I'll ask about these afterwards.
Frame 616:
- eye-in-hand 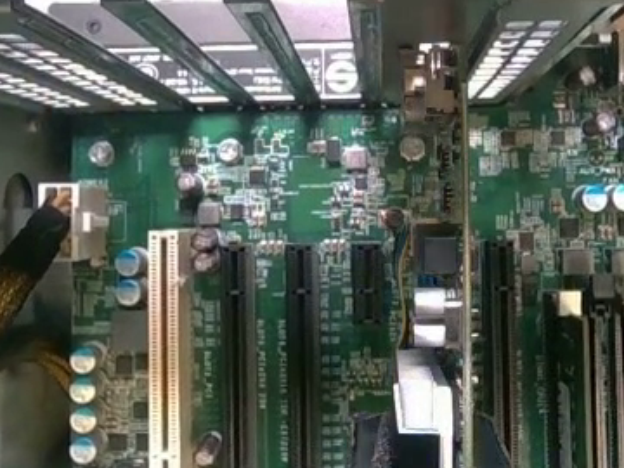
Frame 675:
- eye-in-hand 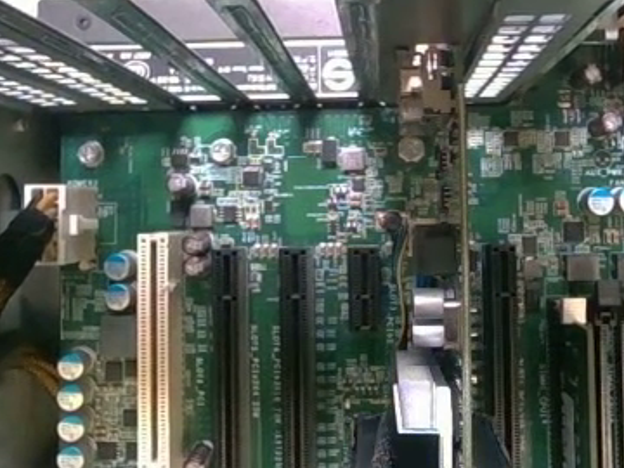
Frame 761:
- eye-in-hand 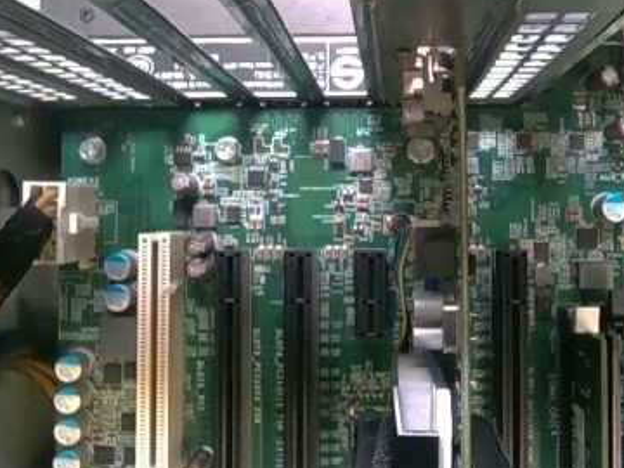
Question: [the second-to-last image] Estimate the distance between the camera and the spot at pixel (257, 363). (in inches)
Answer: 8.5 in

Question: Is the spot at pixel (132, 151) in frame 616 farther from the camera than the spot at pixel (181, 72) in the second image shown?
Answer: yes

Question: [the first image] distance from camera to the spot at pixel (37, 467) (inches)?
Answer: 8.7 in

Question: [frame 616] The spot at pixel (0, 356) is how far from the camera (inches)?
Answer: 7.5 in

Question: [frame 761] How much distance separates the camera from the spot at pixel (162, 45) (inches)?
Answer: 5.4 in

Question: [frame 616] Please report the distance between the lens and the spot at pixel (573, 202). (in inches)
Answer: 8.3 in

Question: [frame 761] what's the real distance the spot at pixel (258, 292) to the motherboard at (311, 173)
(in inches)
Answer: 1.5 in

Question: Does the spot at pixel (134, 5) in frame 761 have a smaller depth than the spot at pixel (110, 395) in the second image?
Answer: yes

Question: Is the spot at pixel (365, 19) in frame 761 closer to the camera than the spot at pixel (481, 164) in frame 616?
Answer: yes

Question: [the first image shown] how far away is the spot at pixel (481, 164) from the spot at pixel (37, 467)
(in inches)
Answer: 6.6 in

